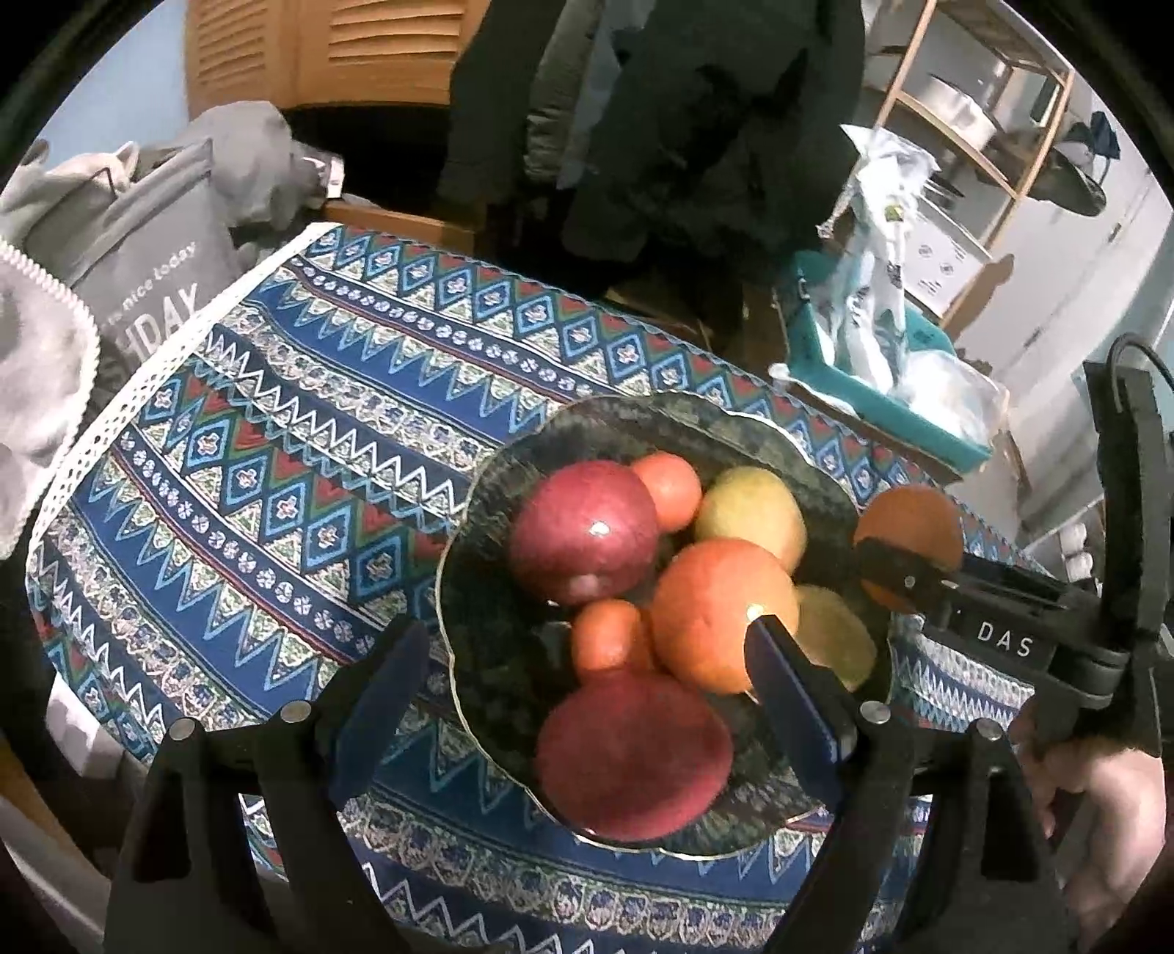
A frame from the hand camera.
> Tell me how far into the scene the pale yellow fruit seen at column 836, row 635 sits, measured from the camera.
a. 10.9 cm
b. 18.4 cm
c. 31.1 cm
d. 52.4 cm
b. 18.4 cm
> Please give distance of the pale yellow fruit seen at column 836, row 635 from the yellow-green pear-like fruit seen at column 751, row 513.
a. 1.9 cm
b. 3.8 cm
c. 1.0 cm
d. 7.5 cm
d. 7.5 cm
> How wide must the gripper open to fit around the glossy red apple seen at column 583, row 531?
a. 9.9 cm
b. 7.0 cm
b. 7.0 cm
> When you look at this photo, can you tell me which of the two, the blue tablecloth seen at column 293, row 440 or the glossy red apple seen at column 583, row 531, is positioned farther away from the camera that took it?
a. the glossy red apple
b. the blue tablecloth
b. the blue tablecloth
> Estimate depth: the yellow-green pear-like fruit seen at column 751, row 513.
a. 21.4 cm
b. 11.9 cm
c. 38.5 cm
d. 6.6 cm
a. 21.4 cm
